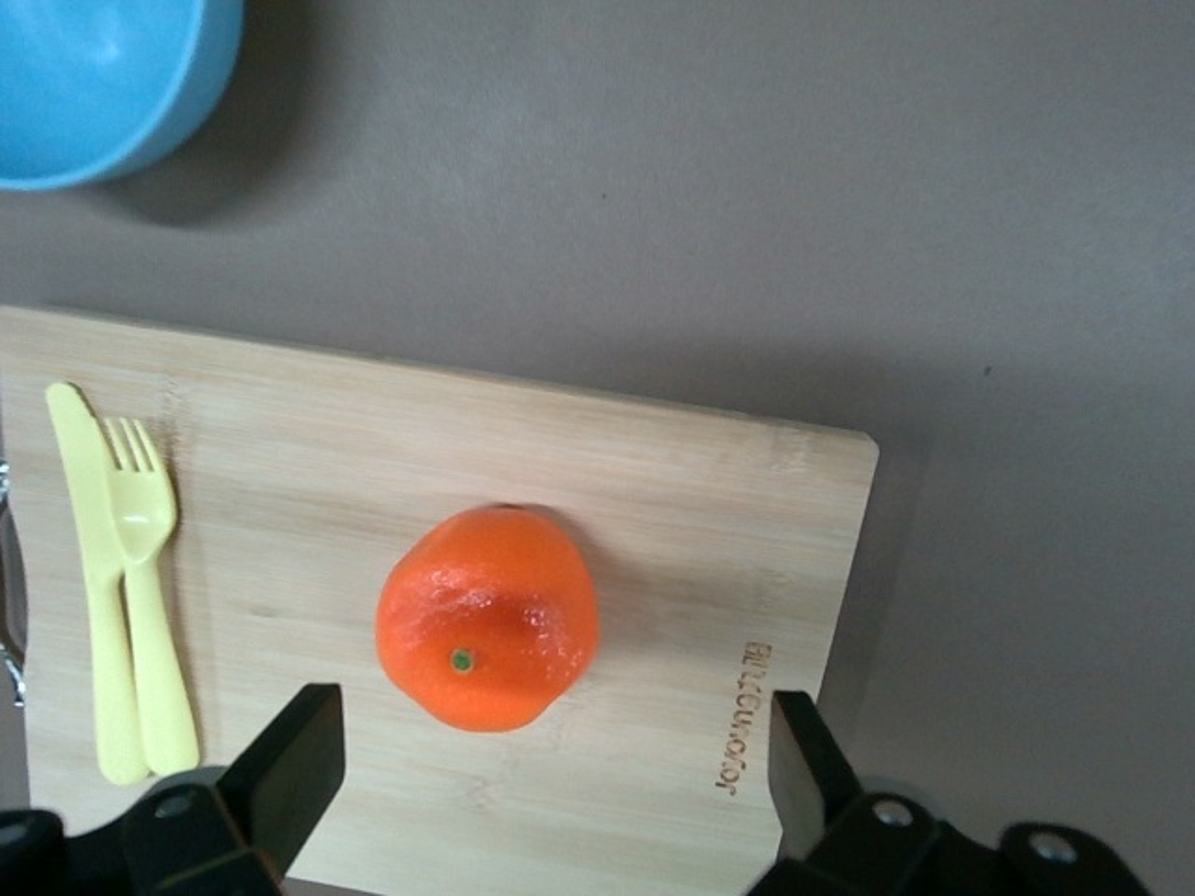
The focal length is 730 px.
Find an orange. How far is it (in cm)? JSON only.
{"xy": [488, 611], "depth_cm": 22.8}
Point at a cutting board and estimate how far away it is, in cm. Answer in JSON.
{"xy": [712, 521], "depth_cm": 26.8}
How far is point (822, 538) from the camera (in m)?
0.266
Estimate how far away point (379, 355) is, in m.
0.273
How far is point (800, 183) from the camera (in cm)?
24.9
